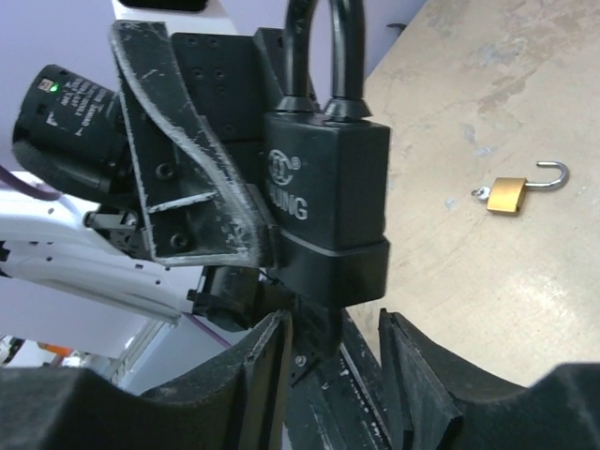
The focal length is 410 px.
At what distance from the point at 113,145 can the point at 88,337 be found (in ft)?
3.193

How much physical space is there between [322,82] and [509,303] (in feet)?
1.703

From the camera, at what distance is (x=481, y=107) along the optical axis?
0.471 m

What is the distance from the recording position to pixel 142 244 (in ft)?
1.058

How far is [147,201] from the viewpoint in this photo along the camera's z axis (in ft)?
0.572

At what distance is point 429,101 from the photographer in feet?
1.804

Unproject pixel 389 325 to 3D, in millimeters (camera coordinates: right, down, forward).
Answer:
(25, 28, 111)

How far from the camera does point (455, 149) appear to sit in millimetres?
475

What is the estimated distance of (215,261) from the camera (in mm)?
156

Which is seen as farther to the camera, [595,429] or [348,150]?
[348,150]

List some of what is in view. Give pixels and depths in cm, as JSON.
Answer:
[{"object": "key", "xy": [481, 193], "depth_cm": 41.7}, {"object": "desk", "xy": [592, 282], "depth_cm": 30.1}, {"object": "open brass padlock", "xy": [509, 192], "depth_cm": 37.9}]

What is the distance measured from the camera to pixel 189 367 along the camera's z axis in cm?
74.1

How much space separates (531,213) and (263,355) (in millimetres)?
358

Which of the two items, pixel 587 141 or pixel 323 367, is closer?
pixel 587 141

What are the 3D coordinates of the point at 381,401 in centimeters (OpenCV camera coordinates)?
(8.4, 18.2, 40.9)

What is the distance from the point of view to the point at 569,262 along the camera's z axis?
1.054ft

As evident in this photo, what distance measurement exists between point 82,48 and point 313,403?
1.864ft

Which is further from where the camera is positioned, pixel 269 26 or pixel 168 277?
pixel 269 26
